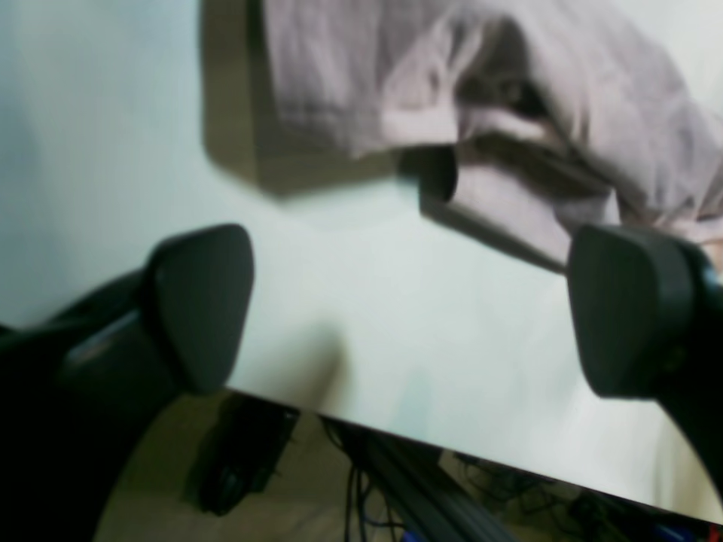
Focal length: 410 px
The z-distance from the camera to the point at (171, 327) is 3 in.
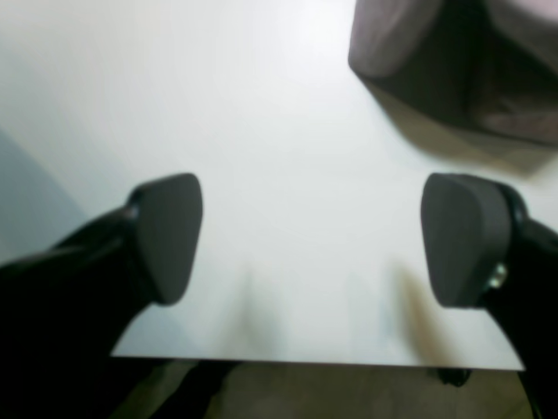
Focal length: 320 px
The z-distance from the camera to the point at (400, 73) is 8 in.
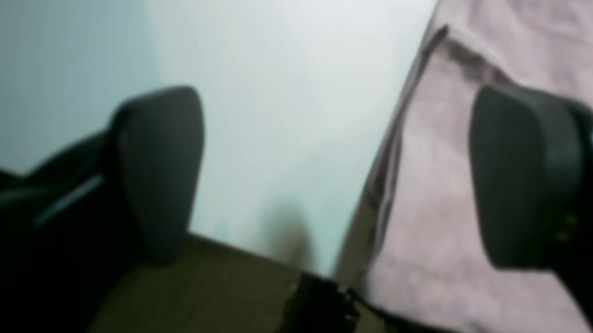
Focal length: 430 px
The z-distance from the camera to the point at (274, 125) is 7 in.
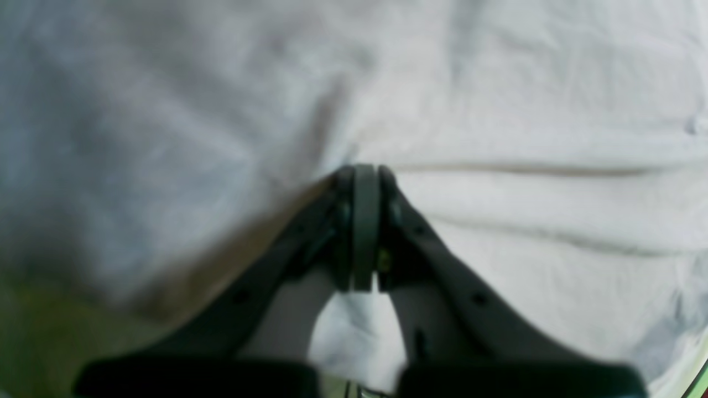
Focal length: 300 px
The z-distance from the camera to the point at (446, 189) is 6 in.
